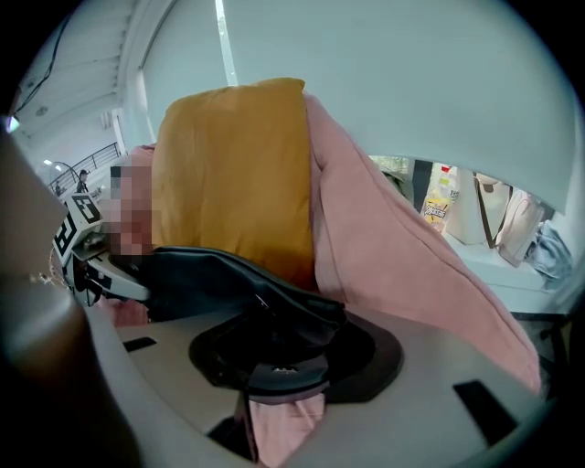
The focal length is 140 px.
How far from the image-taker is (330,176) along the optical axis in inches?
8.76

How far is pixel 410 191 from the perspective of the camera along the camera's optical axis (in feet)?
1.18

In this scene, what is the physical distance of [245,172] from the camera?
0.21 metres

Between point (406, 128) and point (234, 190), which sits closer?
point (234, 190)

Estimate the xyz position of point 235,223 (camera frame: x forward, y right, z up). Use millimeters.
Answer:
(213, -93, 14)

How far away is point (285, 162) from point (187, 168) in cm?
17.5

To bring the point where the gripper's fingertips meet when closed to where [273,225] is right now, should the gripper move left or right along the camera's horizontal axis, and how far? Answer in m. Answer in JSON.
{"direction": "left", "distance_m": 0.024}

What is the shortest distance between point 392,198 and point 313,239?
0.14m

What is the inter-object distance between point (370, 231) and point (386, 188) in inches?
2.85

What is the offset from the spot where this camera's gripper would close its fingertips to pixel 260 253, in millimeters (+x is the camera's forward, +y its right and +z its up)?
(116, -46, 18)

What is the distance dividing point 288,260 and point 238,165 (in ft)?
0.58

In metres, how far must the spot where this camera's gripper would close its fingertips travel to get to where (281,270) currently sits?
0.13

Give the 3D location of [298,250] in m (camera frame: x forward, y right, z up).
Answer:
(0.231, 0.009, -0.031)

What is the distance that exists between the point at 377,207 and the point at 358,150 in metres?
0.13

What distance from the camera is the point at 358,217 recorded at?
0.568 ft

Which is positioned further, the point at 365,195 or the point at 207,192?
the point at 207,192

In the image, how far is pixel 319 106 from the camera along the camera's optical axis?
25.6 cm

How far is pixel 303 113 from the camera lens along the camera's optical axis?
0.22 meters

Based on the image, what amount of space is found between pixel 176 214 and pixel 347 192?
0.964 ft

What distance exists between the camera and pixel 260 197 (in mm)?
213

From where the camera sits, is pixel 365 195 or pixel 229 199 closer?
pixel 365 195

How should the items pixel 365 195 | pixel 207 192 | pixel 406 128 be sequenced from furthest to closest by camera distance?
pixel 406 128 > pixel 207 192 > pixel 365 195

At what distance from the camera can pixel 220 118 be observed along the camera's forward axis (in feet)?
0.63

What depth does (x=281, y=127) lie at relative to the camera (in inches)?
8.25

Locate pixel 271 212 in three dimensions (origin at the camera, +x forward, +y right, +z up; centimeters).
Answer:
(21.6, -3.5, 3.1)

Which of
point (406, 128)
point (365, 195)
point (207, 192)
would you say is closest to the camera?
point (365, 195)
